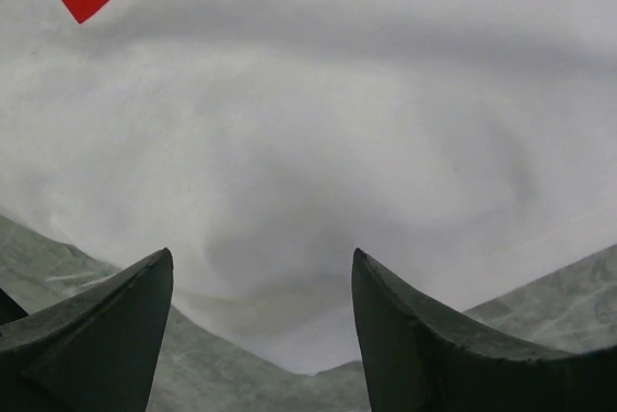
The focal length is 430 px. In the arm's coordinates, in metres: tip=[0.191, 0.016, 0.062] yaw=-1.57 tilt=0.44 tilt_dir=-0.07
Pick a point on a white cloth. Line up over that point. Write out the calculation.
White cloth: pixel (268, 111)
Spot straight below the gripper: (261, 197)
Error right in the image ≈ 0.003 m
Error up in the image ≈ 0.040 m
Image right, in the arm's axes = (cos(yaw), sin(yaw)) = (cos(-1.57), sin(-1.57)) = (0.001, -1.000)
Image up, in the arm's axes = (-sin(yaw), cos(yaw)) = (1.000, 0.001)
Move = error right × image right + error up × image up = 0.003 × (0.001, -1.000) + 0.040 × (1.000, 0.001) = (0.040, -0.003) m
Goal = tip + move = (0.191, 0.016) + (0.040, -0.003) = (0.231, 0.013) m
Distance to move = √(0.040² + (-0.003)²) = 0.040 m
Already lined up (within 0.02 m)? 0.040 ≥ 0.02, so no
